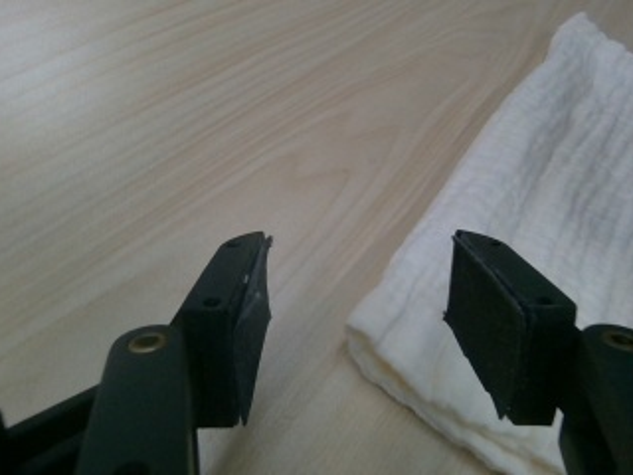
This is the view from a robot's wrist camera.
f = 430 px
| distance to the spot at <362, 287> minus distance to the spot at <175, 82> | -3.8 cm |
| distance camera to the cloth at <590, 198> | 21.1 cm |
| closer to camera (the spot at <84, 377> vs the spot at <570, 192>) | the spot at <84, 377> |
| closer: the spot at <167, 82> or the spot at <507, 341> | the spot at <507, 341> |
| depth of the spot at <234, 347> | 7.3 cm |
